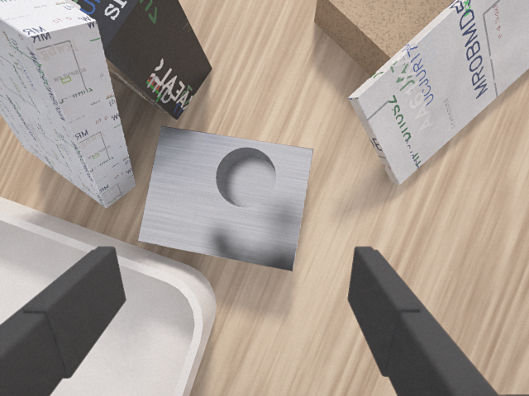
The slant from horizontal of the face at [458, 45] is 36°.
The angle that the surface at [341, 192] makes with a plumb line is 90°.
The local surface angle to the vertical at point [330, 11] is 0°.
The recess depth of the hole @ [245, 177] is 1 inch.
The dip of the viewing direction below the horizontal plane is 84°.
